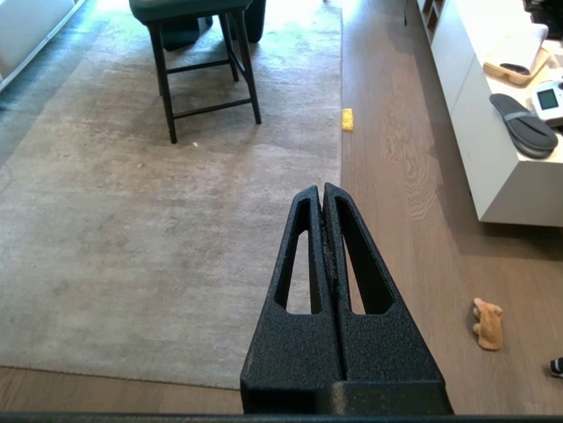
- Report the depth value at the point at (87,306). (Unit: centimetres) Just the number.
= 123
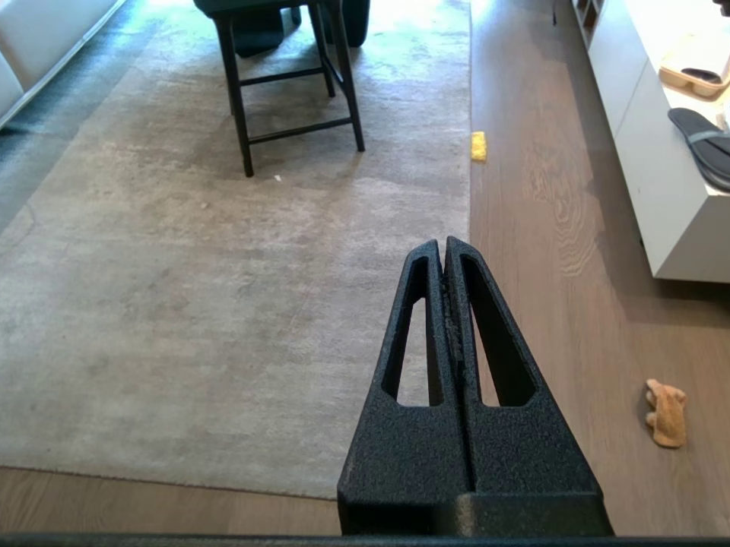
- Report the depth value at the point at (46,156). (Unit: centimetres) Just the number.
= 183
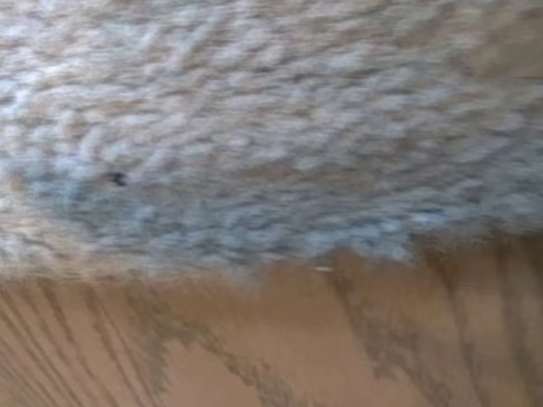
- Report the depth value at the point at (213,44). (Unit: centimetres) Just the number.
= 12
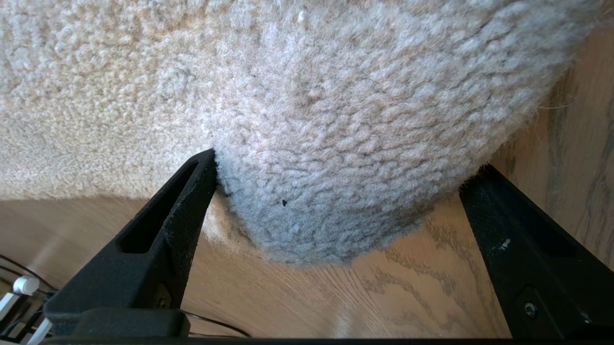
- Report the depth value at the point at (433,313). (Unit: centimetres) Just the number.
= 30
